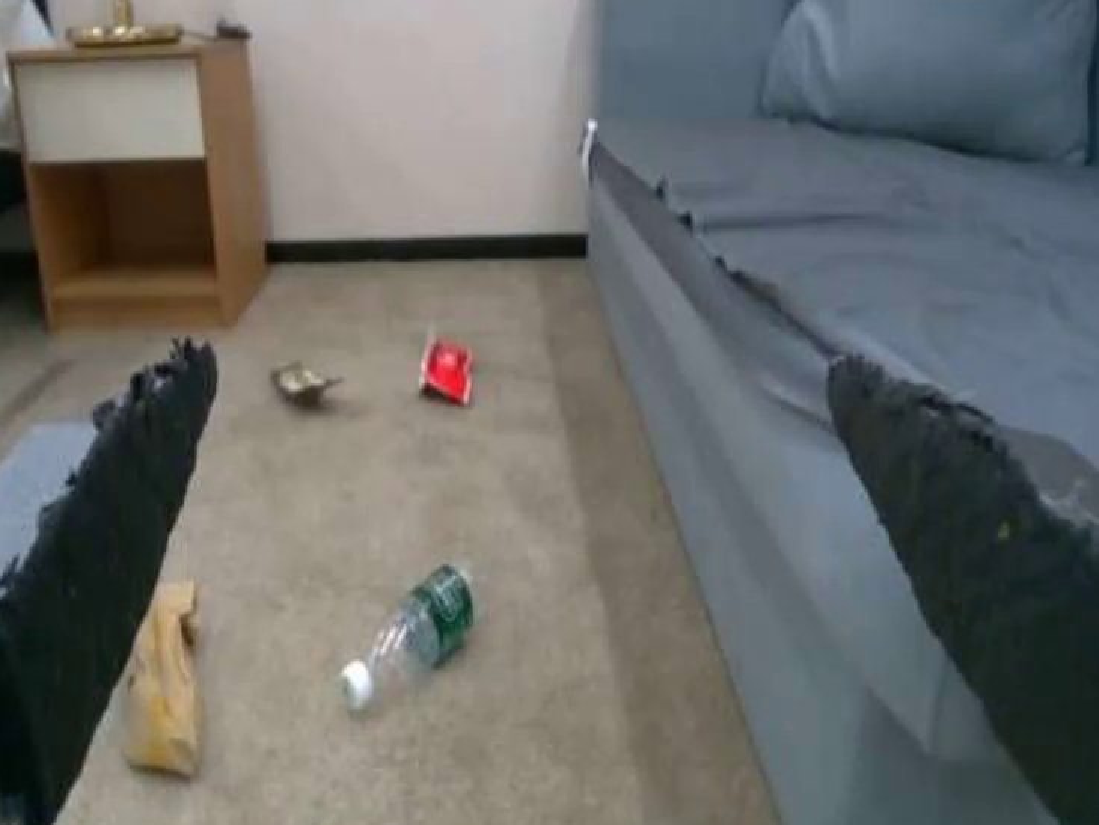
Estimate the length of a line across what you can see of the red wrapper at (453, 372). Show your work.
True span ~ 9.6 cm
Endpoints: (420, 364), (473, 378)
Apparent span = sqrt((473 - 420)**2 + (378 - 364)**2) = 55 px
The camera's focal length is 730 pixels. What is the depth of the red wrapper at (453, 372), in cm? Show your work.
Distance = focal length * true span / apparent span = 730 * 9.6 / 55 = 127.4 cm
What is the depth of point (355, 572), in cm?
92.4
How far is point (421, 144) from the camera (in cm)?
186.3
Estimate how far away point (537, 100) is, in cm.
182.9
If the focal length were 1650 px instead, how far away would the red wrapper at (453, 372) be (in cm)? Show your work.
Distance = focal length * true span / apparent span = 1650 * 9.6 / 55 = 288.0 cm
